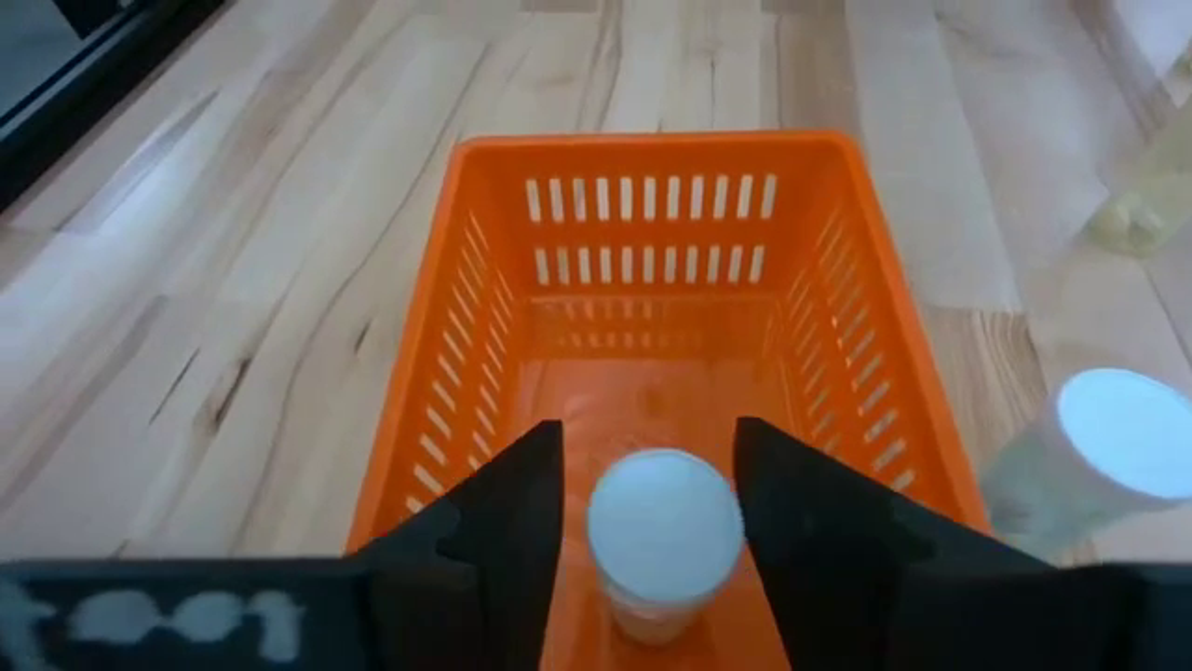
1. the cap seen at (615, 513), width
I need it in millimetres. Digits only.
21
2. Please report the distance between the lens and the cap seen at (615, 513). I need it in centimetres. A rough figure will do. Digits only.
8
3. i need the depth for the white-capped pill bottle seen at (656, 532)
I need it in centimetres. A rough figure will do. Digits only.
8
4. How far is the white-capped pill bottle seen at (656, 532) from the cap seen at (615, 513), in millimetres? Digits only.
6
